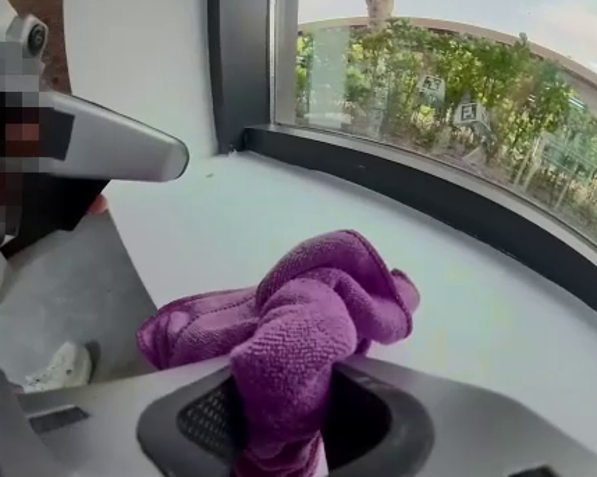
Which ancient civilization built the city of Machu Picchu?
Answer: The Inca
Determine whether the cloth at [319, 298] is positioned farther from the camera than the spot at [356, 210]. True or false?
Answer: False.
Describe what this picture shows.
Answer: A gripper holds a bunched purple cloth over a white window sill, with green bushes visible outside the glass.
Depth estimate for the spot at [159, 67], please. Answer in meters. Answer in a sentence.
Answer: I'd estimate 0.255 m.
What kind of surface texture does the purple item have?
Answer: It has a soft, fuzzy texture with small raised loops, like terry or microfibre.
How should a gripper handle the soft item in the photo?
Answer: Pinch a fold firmly and lift it slowly, since it is soft and can change shape or slip.
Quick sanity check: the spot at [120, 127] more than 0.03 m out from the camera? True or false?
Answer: True.
